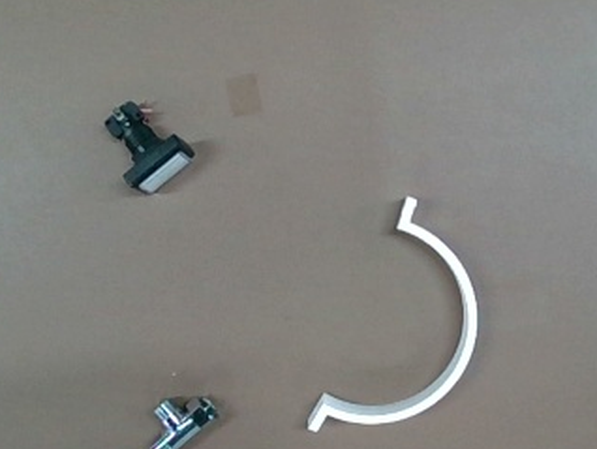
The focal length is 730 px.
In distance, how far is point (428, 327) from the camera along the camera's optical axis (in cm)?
55.9

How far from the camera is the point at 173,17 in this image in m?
0.571

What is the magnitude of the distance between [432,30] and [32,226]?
341mm

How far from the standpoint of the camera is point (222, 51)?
569 mm

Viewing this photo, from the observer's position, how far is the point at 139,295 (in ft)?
1.880

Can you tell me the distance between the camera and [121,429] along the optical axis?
0.574 m

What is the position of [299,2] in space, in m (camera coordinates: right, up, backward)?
(0.002, 0.164, -0.565)

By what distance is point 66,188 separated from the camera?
576 millimetres

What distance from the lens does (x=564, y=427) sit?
0.553 meters

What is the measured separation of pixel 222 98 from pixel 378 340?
0.724ft

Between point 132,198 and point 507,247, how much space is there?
29.2 centimetres

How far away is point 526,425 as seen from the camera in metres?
0.555

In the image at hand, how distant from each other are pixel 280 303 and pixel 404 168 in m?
0.141

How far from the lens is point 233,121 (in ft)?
1.865

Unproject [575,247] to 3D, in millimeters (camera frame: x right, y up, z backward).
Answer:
(215, -18, -552)

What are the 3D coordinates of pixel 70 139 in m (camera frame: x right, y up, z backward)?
(-0.173, 0.063, -0.576)

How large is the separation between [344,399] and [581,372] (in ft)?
0.616

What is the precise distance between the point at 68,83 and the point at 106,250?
129mm
